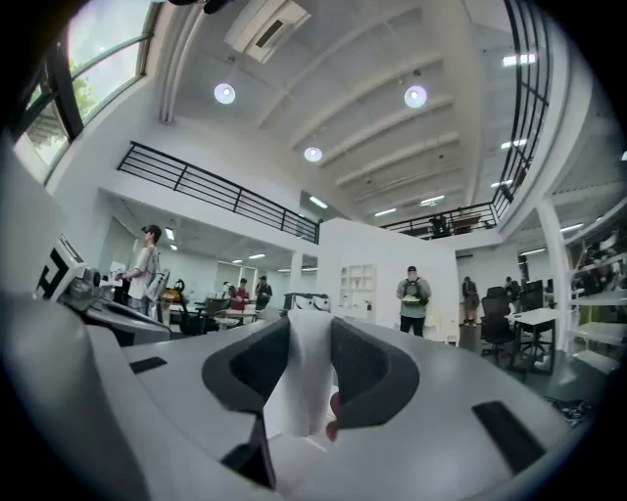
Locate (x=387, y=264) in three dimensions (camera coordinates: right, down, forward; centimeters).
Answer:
(178.5, 42.3, 335.7)

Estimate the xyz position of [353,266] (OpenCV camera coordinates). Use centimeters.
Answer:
(105.3, 51.9, 386.6)

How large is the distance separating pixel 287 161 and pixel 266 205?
1997mm

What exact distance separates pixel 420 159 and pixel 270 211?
19.079ft

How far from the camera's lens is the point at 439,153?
3.90 metres

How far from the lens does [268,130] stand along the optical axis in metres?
4.13

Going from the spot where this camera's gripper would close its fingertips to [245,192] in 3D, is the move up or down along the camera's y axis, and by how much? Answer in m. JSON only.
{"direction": "up", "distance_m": 1.534}

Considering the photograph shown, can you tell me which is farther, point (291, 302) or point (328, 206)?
point (328, 206)

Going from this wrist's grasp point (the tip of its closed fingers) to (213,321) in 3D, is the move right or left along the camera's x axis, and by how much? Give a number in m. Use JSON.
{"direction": "left", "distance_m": 1.493}

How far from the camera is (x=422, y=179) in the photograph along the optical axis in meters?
5.22

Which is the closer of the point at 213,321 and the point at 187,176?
the point at 213,321

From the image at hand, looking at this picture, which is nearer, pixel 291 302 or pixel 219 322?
pixel 219 322

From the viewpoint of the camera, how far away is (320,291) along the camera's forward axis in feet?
14.23

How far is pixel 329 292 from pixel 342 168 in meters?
4.87

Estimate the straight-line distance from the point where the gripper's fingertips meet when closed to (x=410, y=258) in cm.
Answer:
370.2

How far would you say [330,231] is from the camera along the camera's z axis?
4.83m

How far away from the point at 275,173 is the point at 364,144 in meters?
3.28

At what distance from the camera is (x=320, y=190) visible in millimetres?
5783

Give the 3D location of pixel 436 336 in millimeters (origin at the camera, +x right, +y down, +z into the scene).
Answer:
(2372, 1723, 2112)

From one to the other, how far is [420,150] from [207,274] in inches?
406.10

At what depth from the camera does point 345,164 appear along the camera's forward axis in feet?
17.91

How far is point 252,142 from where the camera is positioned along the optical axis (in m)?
3.82

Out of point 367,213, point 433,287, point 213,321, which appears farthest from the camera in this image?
point 367,213

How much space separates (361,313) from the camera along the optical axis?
3.17 metres

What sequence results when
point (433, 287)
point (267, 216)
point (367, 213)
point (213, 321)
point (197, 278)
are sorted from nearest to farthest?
point (213, 321), point (433, 287), point (267, 216), point (197, 278), point (367, 213)

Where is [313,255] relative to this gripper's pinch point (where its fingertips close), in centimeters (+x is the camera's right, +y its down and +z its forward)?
(-2.1, 23.0, 473.2)

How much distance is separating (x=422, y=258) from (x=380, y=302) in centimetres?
140.0
